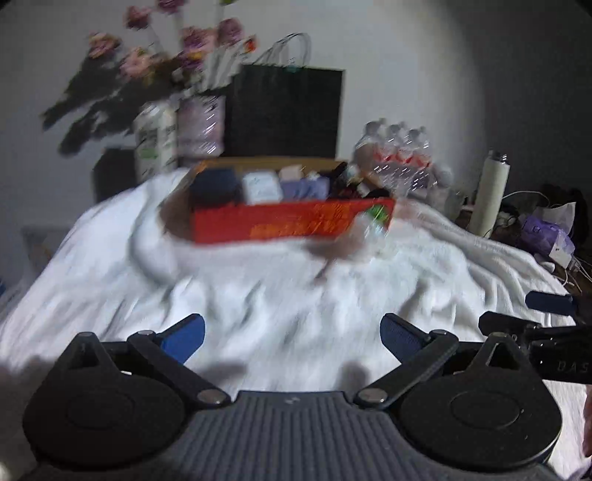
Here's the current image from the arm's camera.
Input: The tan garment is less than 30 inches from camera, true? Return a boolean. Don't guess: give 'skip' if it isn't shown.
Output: skip
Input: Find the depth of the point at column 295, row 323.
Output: 10.4 inches
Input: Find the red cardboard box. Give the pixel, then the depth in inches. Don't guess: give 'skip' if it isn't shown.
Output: column 292, row 222, 16.1 inches
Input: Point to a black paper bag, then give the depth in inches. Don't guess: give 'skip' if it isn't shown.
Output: column 285, row 111, 22.9 inches
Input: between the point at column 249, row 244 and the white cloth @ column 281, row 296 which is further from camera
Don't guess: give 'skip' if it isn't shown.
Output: The point at column 249, row 244
